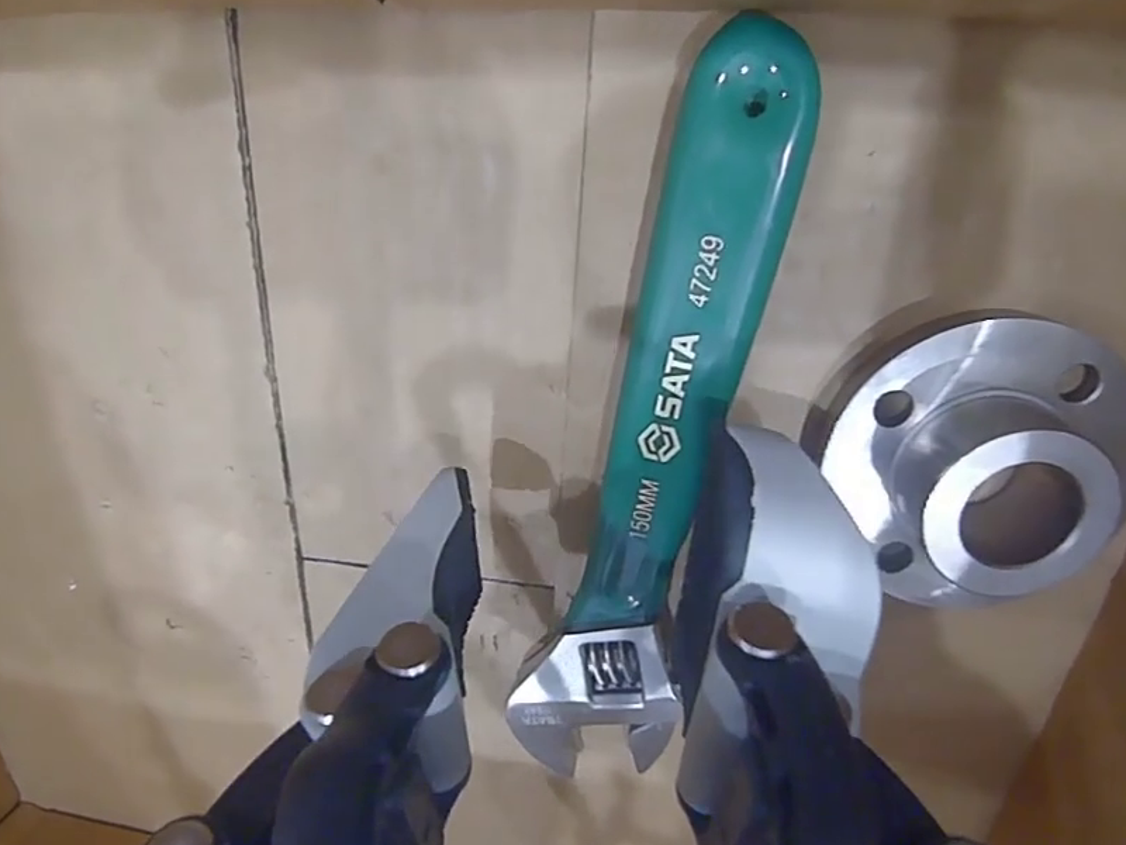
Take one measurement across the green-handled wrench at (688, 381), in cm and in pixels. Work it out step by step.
Real size ~ 12.6 cm
Opposite edges: (590, 723), (790, 29)
Size in the image = sqrt((790 - 590)**2 + (723 - 29)**2) = 722 px
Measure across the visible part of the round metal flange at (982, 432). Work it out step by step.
Real size ~ 4.6 cm
Opposite edges: (930, 328), (1058, 582)
Size in the image = sqrt((1058 - 930)**2 + (582 - 328)**2) = 284 px
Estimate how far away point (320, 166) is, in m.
0.120
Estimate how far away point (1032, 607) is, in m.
0.135
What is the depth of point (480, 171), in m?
0.117
